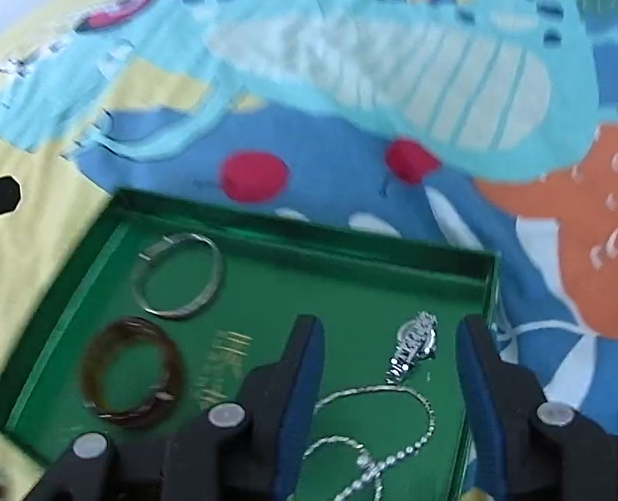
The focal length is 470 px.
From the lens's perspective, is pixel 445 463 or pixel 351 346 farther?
pixel 351 346

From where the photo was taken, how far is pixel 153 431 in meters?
0.268

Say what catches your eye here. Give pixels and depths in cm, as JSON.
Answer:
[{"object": "green tray", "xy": [320, 241], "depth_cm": 31.6}]

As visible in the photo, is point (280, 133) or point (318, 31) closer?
point (280, 133)

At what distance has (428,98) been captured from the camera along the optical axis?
0.404 m

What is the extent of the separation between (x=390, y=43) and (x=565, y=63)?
199 mm

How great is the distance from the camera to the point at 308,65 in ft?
1.557

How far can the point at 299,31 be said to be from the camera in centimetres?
53.9

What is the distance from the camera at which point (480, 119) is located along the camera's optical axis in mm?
375

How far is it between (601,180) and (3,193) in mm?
398

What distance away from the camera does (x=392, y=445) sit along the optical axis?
23.9 cm

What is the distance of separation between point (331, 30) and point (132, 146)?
27.4cm

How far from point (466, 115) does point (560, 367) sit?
246 millimetres

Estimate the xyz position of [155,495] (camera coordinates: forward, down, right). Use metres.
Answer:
(0.074, 0.045, -0.030)

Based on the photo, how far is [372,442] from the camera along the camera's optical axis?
0.242 meters

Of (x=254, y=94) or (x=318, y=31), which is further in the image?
(x=318, y=31)

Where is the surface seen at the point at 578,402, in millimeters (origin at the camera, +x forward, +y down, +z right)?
(209, 86, 138)

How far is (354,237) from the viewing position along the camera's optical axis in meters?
0.300
